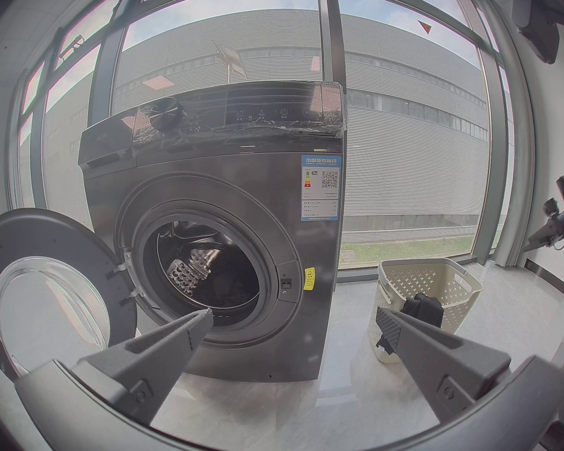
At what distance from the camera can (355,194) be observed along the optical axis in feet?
2.992

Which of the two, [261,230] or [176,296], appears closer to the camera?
[261,230]

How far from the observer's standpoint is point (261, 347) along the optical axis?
1.361 ft

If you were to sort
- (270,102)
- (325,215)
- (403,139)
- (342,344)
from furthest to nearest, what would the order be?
(403,139), (342,344), (325,215), (270,102)

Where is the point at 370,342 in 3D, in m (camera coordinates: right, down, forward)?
(0.379, 0.514, 0.612)

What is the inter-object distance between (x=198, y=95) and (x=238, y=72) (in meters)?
0.797

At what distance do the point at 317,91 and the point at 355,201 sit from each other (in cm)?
78.9

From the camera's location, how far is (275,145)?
256 mm

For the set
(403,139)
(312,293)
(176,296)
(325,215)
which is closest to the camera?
(325,215)

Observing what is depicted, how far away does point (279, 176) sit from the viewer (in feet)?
0.900

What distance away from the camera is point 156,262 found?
1.315 feet

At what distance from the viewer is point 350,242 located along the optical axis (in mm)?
1040

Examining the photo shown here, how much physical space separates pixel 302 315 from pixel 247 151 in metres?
0.356

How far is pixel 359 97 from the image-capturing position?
0.744 meters

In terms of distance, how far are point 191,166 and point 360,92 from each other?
958 mm

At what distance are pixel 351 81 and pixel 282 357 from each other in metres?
1.230

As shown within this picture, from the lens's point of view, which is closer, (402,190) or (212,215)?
(212,215)

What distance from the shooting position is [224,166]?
27.0cm

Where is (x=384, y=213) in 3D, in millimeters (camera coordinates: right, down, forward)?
(618, -70, 949)

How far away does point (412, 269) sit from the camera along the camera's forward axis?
2.006 feet

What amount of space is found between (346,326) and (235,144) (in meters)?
0.857

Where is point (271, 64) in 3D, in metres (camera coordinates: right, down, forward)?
(-0.069, -0.864, 0.720)

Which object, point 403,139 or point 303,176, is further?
point 403,139
